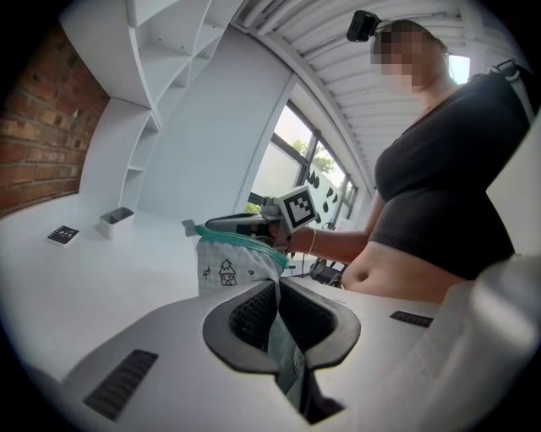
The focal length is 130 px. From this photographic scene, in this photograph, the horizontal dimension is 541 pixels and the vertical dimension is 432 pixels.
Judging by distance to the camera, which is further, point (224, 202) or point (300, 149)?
point (300, 149)

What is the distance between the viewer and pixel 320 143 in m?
2.198

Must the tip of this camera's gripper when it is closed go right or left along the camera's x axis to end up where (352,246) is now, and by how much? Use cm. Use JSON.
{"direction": "right", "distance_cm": 17.4}

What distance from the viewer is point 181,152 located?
2.421 ft

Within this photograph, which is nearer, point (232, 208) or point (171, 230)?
point (171, 230)

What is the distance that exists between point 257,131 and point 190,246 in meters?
1.135

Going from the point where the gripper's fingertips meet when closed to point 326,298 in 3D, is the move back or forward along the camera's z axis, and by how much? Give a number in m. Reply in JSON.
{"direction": "back", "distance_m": 0.039}

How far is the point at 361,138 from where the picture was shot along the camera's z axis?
210.0 cm

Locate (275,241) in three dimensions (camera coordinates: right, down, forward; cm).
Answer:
(0.2, 4.5, 21.2)

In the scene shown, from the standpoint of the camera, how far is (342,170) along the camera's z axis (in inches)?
118.96

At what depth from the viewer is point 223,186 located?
1039 mm

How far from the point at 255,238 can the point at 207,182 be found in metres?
0.927

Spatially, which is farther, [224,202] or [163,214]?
[224,202]

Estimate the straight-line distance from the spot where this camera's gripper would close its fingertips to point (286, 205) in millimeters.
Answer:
120

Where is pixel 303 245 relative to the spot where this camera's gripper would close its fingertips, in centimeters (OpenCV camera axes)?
(5.1, 0.8, 14.3)

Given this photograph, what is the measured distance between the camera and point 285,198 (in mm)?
207

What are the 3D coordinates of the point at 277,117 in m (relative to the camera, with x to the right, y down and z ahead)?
(0.029, -1.050, 1.187)

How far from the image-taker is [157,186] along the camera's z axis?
0.690 m

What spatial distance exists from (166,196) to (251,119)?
972 millimetres

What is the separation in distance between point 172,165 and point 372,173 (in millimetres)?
4361

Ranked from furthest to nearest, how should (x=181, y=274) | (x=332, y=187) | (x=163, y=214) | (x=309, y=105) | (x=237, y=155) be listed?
(x=332, y=187), (x=309, y=105), (x=237, y=155), (x=163, y=214), (x=181, y=274)

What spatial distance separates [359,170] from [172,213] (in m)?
3.760

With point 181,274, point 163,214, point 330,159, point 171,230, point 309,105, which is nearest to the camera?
point 181,274

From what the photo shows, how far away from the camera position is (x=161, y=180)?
0.696 meters

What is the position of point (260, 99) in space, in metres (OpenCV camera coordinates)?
(-0.139, -1.140, 1.001)

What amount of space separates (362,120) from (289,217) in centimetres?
265.0

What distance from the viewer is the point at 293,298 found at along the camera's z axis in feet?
0.281
